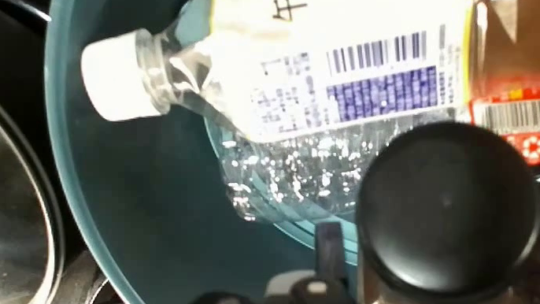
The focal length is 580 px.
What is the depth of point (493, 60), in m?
0.21
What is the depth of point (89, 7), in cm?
21.2
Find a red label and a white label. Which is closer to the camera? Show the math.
Red label: pixel (519, 111), depth ~ 23.1 cm
White label: pixel (342, 11), depth ~ 19.1 cm
Compare the depths: 19.1 < 23.1
Answer: white label
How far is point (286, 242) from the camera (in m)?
0.31
